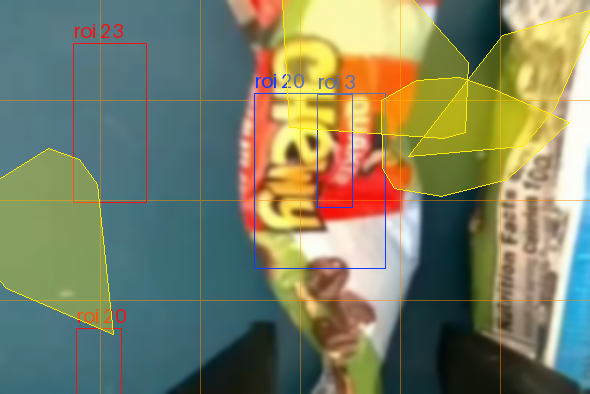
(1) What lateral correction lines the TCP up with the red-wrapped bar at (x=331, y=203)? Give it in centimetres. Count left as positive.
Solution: 0.7
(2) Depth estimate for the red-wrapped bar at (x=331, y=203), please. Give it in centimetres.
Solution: 8.6
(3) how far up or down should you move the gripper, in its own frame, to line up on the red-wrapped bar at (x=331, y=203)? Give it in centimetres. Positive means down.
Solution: -3.3
